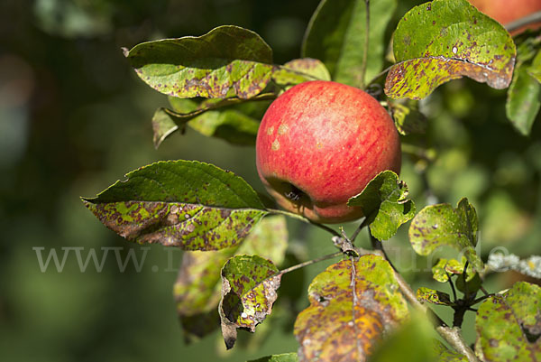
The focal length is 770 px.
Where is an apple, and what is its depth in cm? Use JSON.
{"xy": [324, 149], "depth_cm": 33.9}
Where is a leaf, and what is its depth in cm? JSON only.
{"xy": [180, 205], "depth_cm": 35.5}
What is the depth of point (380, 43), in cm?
41.0
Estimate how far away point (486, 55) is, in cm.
32.1
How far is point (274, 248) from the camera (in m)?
0.44
